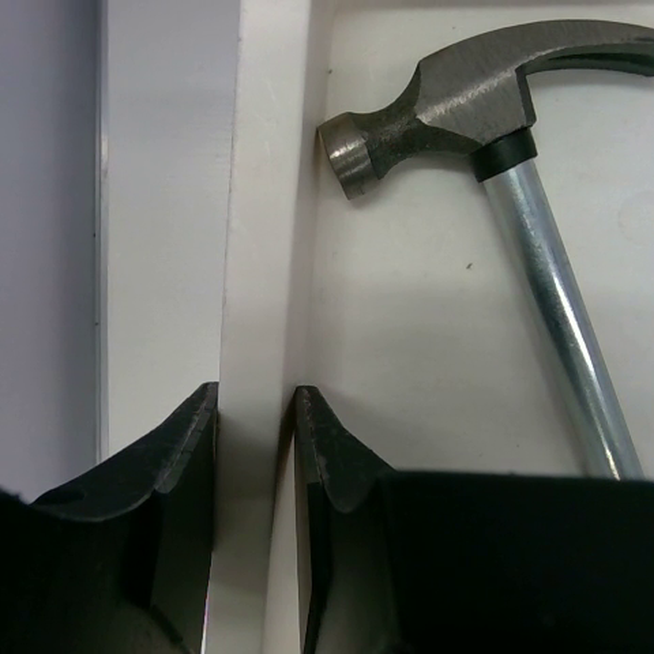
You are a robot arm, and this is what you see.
Input: From the wrist camera, does the hammer at pixel 463,105 show up left or right of the gripper?
Output: Right.
Input: How much farther forward along the tool axis is the hammer at pixel 463,105 than the fingertips?
Output: ~3.2 cm.
